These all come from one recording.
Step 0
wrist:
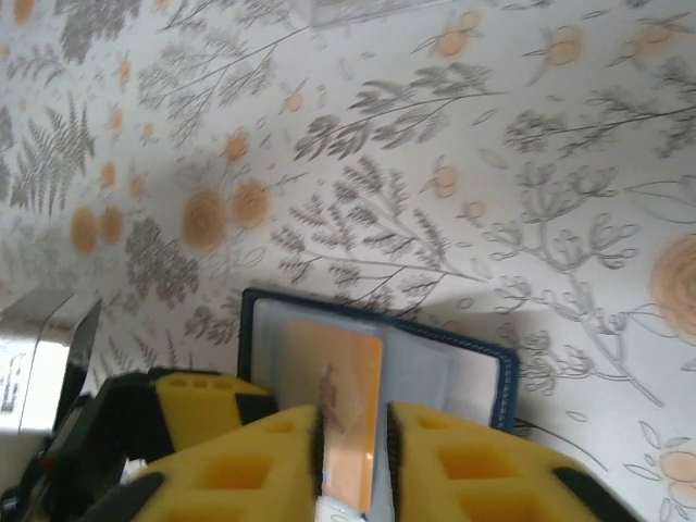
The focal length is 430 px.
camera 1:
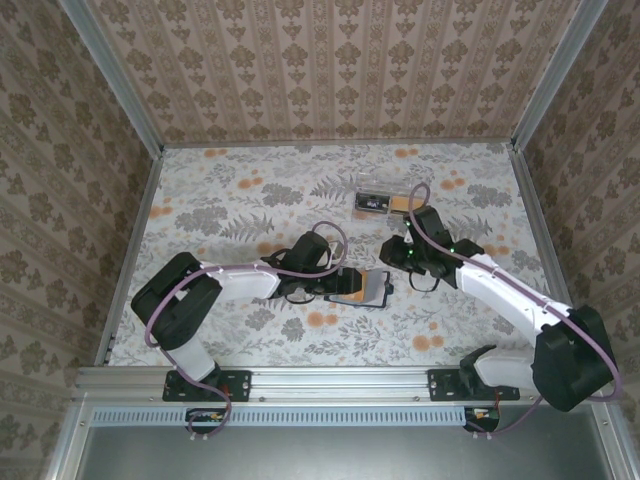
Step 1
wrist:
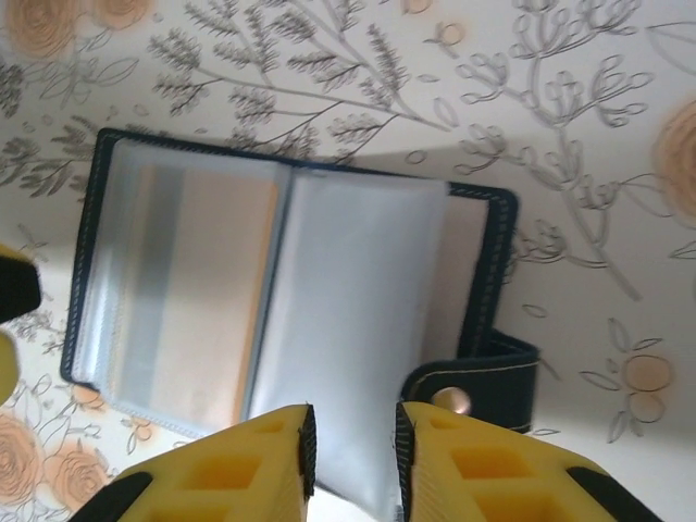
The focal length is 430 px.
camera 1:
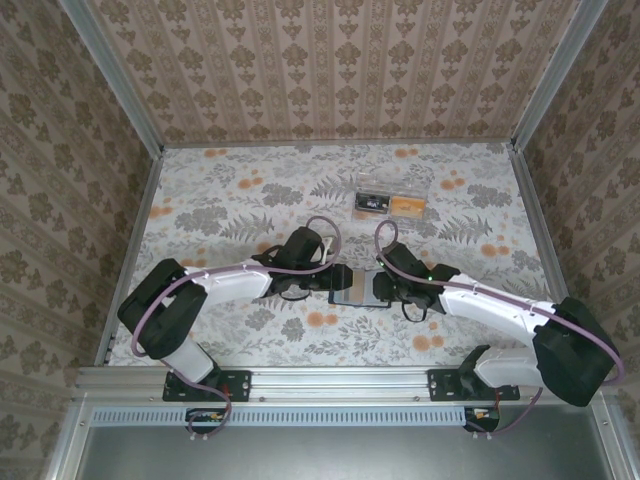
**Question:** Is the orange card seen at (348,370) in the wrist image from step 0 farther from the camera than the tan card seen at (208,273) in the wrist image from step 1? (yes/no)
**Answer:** yes

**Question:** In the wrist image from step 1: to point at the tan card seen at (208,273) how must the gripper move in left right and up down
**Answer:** left: 5 centimetres; up: 1 centimetre

